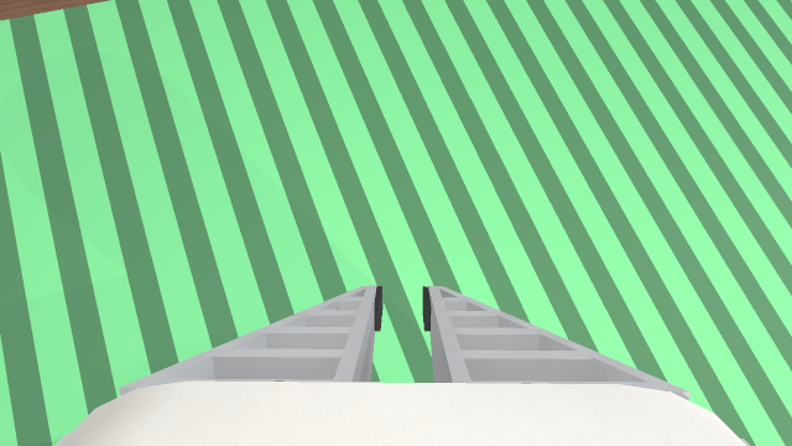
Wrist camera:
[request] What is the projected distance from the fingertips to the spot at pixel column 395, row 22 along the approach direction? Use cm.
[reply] 28.7 cm
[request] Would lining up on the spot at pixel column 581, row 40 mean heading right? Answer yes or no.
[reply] yes
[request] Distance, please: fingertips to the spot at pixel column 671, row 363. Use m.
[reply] 0.269 m
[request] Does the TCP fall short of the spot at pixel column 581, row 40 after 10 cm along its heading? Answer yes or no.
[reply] yes
